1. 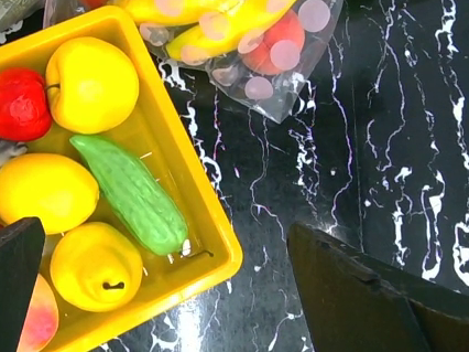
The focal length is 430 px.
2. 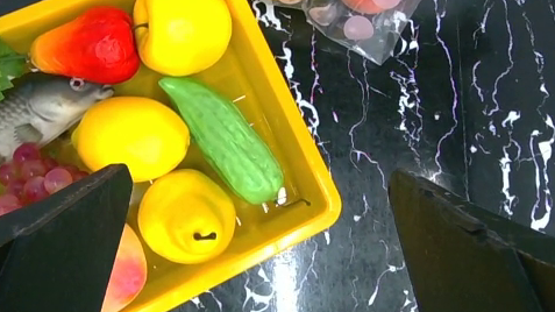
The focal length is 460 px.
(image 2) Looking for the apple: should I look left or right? left
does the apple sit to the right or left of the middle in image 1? left
